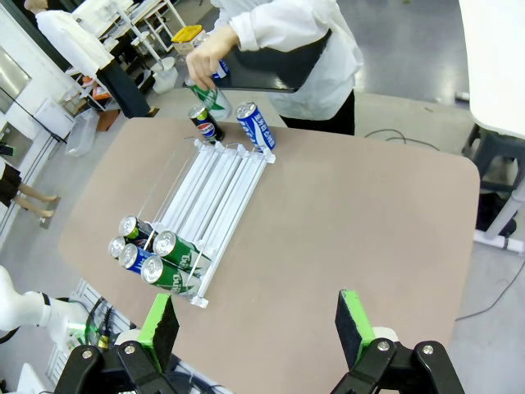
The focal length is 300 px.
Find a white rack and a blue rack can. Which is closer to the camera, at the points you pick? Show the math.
White rack: at (212, 178), depth ~ 74.0 cm
Blue rack can: at (254, 125), depth ~ 64.5 cm
Depths: 64.5 < 74.0
Closer: blue rack can
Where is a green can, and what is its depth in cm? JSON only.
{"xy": [159, 272], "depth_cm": 49.9}
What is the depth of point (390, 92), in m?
1.778
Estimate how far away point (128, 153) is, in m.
0.970
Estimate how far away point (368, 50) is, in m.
2.037
